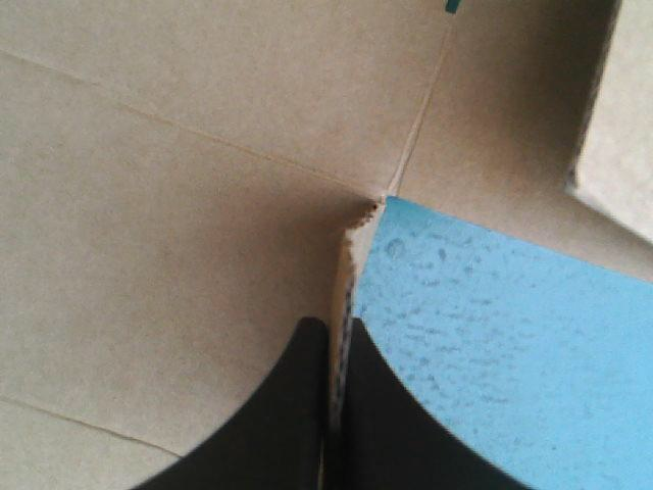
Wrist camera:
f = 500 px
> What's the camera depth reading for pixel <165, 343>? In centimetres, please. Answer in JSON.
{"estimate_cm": 20.5}
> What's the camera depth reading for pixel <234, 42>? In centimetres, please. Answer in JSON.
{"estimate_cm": 19.4}
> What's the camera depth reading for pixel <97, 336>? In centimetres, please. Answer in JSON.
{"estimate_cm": 20.2}
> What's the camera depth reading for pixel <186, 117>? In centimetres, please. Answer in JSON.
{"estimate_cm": 19.5}
